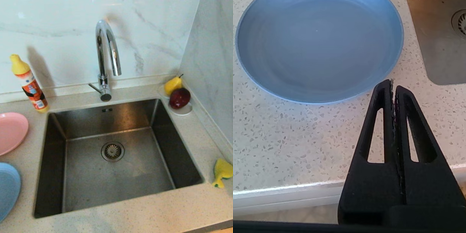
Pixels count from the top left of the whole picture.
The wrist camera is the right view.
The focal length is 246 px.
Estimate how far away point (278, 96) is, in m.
0.24
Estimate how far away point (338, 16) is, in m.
0.32
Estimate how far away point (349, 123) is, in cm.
26.2
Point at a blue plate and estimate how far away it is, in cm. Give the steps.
Location: (319, 36)
Opposite edges: (235, 39), (403, 39)
Span in the image = 403 − 235 = 168 px
Actual span ≈ 19.1 cm
Depth = focal length × actual span / span in the image = 246 × 19.1 / 168 = 28.0 cm
